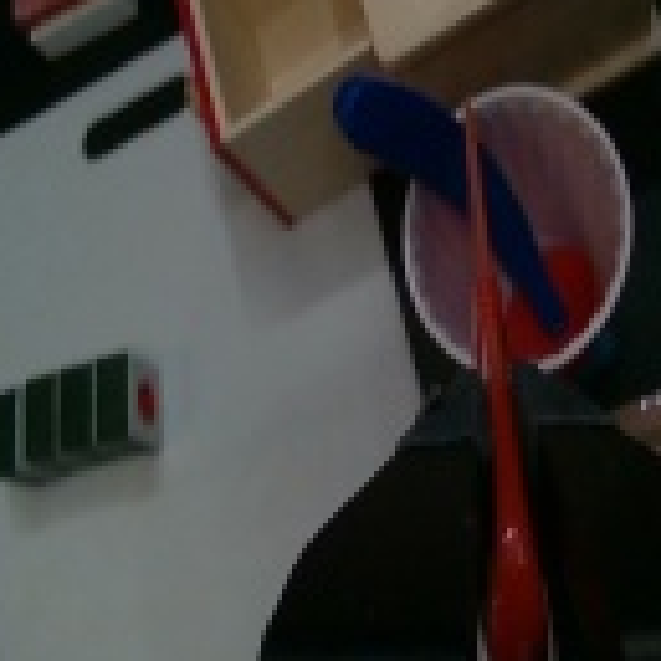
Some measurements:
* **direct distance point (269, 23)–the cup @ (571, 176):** 22 centimetres
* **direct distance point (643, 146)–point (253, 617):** 29 centimetres
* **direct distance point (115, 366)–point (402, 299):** 16 centimetres
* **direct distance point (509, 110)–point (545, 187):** 5 centimetres
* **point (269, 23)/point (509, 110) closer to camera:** point (509, 110)
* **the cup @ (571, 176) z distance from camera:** 37 centimetres
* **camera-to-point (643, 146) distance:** 42 centimetres
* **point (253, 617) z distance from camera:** 46 centimetres
